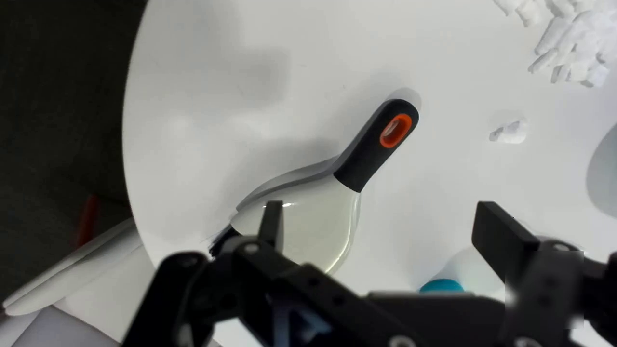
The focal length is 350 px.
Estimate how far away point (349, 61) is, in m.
0.33
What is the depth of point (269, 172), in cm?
38.9
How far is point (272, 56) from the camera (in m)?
0.33
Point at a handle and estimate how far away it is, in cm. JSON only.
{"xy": [391, 124], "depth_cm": 33.4}
